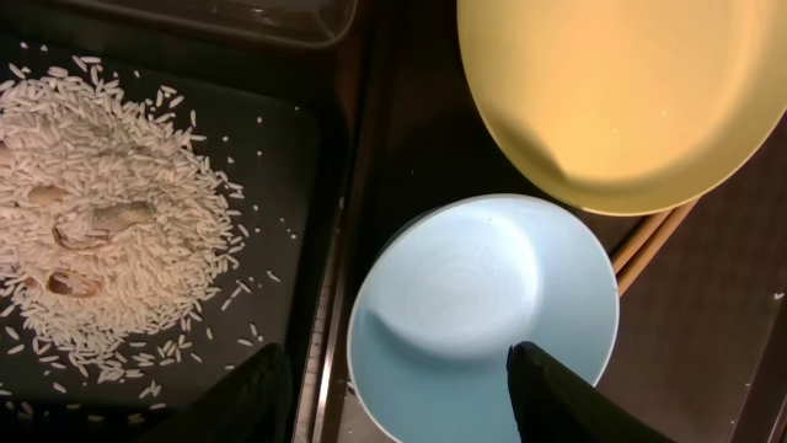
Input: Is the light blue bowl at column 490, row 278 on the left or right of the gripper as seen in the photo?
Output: right
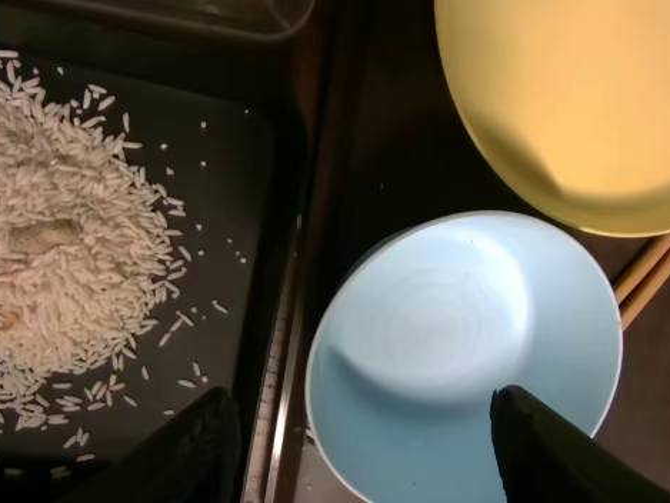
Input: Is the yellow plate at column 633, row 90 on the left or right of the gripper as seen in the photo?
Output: right
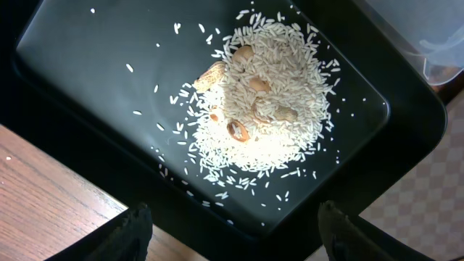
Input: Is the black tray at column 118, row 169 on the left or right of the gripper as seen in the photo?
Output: left
